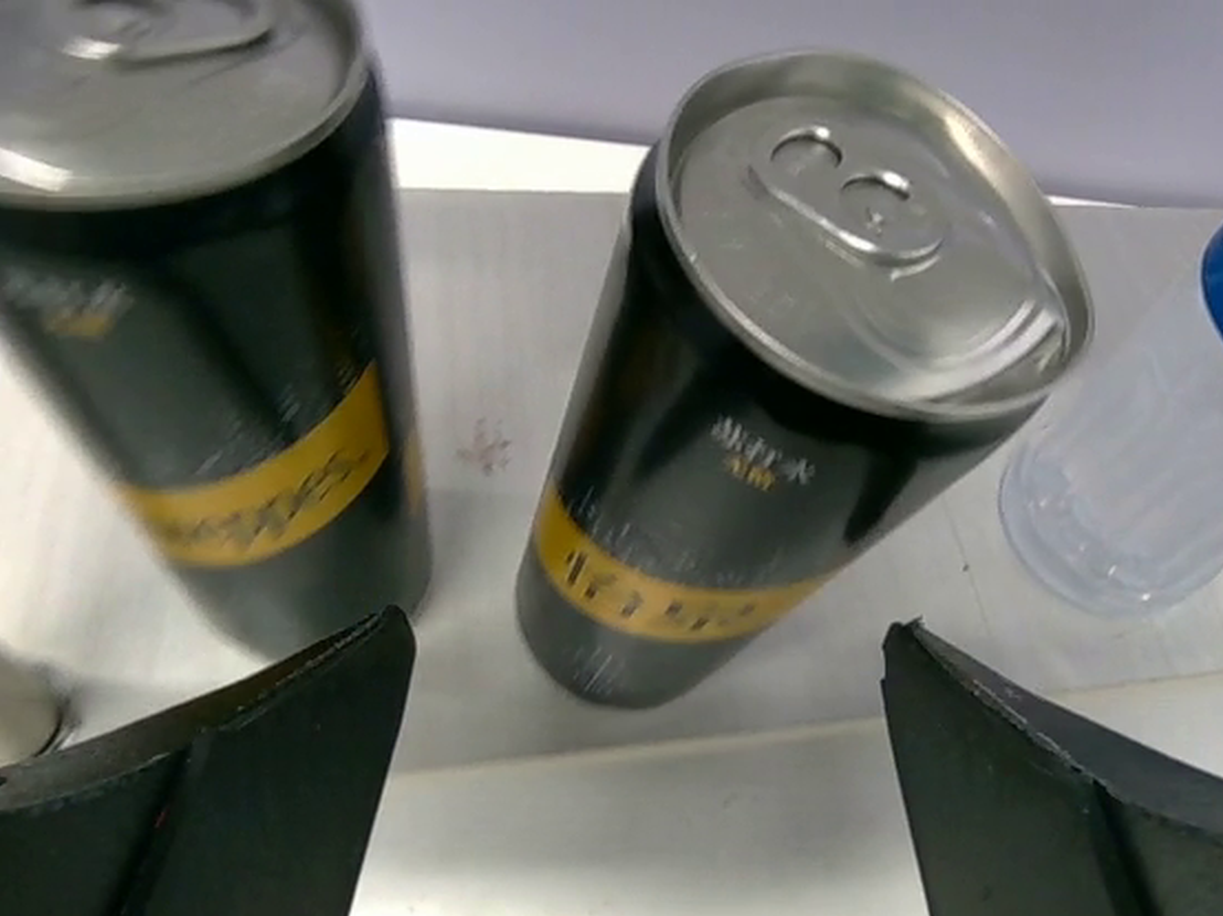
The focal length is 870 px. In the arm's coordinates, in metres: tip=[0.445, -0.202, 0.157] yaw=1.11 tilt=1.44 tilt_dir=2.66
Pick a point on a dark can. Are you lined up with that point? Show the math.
Dark can: pixel (815, 376)
Where the gripper would land if it went straight down: (644, 637)
Offset right in the picture: about 0.008 m
Offset up in the picture: about -0.002 m
Picture right, in the arm's axes = (cos(yaw), sin(yaw)) = (cos(1.11), sin(1.11)) = (0.445, 0.896)
Picture up, in the arm's axes = (-sin(yaw), cos(yaw)) = (-0.896, 0.445)
Move = offset right * picture right + offset up * picture up = 0.008 * (0.445, 0.896) + (-0.002) * (-0.896, 0.445) = (0.005, 0.006) m
Goal = tip + move = (0.445, -0.202) + (0.005, 0.006) = (0.450, -0.196) m
Length of the move = sqrt(0.005^2 + 0.006^2) = 0.008 m
Lined up (within 0.02 m)? 0.008 < 0.02, so yes
